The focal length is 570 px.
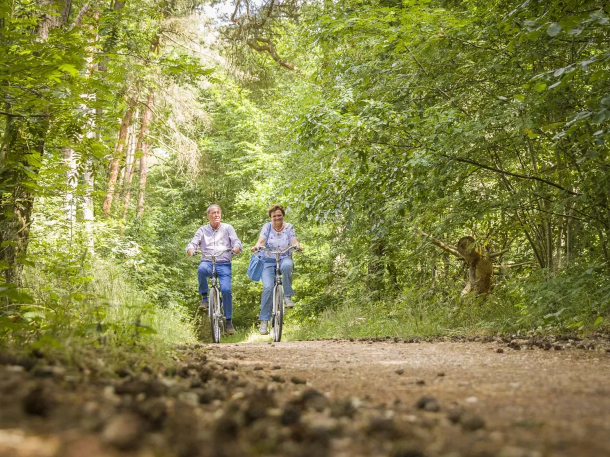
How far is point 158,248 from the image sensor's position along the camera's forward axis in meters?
19.8

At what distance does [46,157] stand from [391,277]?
949 cm

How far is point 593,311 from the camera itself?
22.0ft

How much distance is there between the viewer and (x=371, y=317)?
12153mm

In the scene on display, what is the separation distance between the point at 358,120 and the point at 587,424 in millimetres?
6200

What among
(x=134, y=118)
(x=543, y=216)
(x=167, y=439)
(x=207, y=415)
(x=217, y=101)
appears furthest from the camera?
(x=217, y=101)

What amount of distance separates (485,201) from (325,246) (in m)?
12.0

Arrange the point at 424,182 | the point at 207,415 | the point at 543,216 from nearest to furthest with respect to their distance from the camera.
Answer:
the point at 207,415, the point at 424,182, the point at 543,216

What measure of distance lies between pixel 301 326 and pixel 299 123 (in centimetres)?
936

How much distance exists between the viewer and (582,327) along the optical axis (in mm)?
6410

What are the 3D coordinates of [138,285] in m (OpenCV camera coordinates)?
(-3.80, 1.30, 13.13)

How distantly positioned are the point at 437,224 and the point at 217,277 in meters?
3.66

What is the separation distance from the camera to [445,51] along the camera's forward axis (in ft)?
26.8

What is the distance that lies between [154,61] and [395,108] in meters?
3.69

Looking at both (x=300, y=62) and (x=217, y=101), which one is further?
(x=217, y=101)

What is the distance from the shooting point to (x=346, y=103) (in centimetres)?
852

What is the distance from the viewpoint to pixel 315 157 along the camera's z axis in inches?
369

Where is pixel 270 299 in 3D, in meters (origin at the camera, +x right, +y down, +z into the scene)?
(-0.58, 1.19, 9.63)

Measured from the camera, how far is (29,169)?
463cm

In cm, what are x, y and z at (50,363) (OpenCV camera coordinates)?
(-120, 64, 272)

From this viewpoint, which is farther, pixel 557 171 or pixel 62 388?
pixel 557 171

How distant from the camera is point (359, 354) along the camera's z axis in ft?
18.3

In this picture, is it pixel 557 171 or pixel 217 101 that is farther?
pixel 217 101
